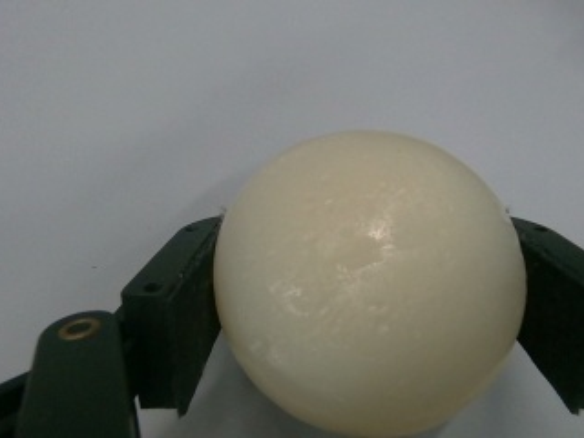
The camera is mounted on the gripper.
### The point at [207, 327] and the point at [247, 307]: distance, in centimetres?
1.4 centimetres

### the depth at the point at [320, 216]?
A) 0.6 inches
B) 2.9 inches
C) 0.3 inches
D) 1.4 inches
B

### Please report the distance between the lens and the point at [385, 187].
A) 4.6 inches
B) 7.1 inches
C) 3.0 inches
C

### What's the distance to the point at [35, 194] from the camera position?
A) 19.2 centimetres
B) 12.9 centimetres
B

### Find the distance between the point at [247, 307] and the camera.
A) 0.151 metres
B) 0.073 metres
B

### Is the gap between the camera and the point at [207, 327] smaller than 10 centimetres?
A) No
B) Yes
B

